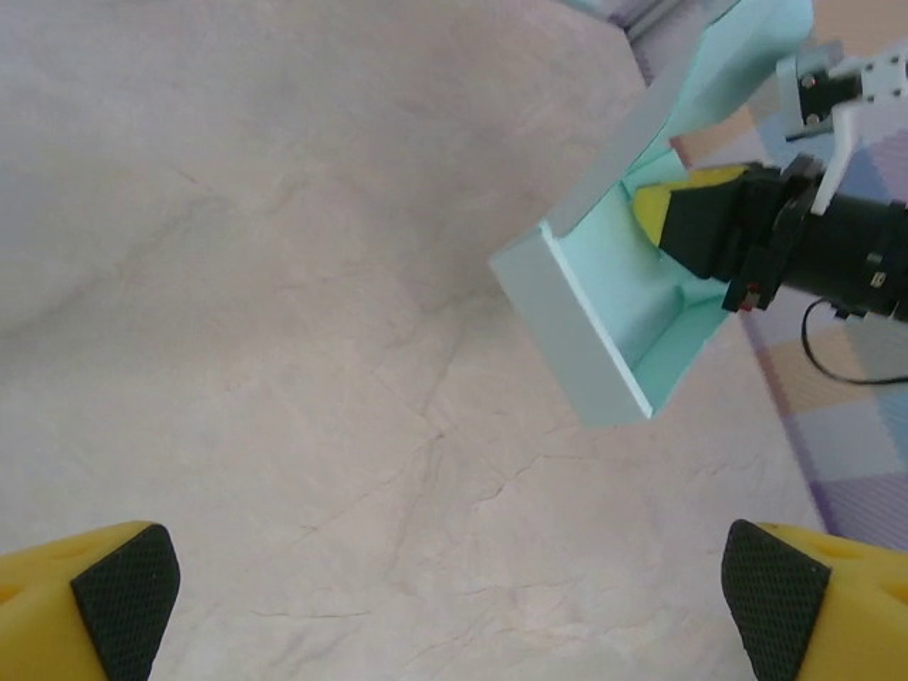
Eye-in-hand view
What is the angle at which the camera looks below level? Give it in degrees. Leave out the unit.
47
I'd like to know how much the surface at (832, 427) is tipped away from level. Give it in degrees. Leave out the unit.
88
